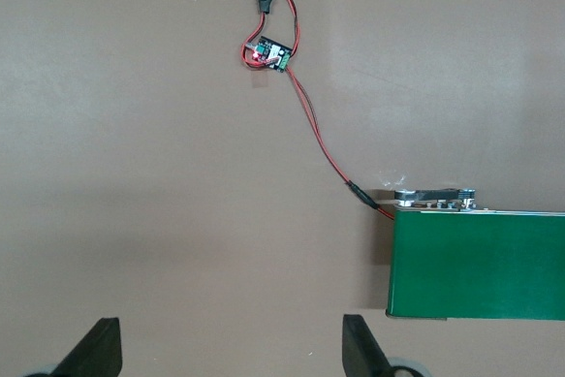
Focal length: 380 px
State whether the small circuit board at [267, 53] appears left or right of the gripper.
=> right
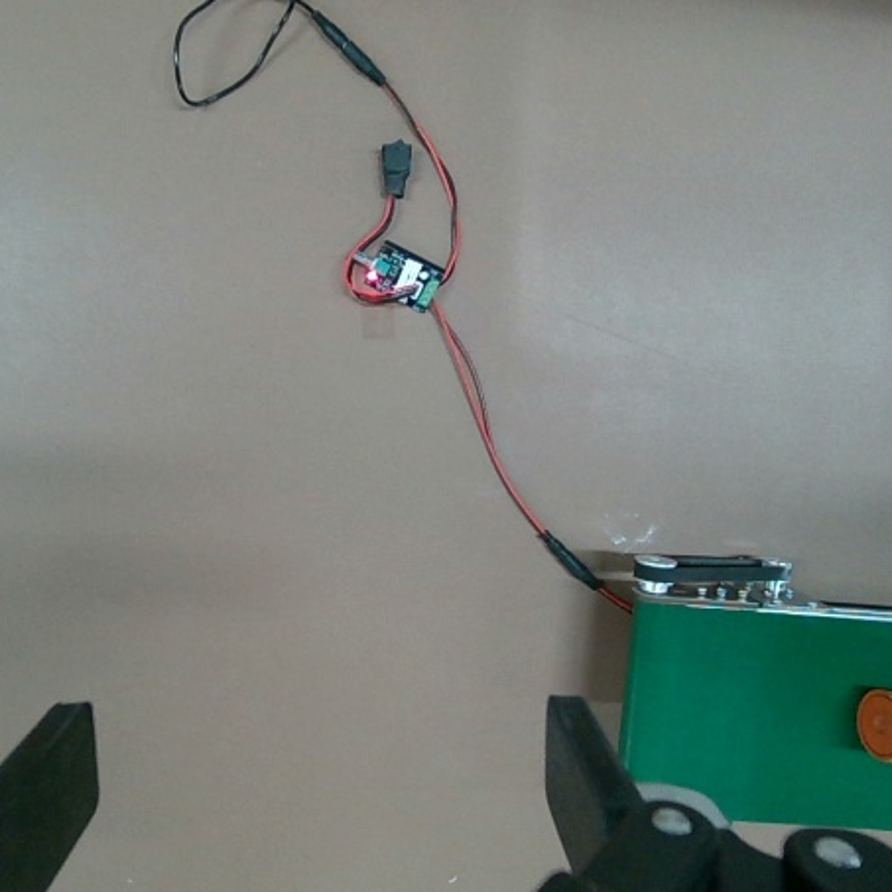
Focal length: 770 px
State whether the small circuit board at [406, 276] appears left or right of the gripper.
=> right
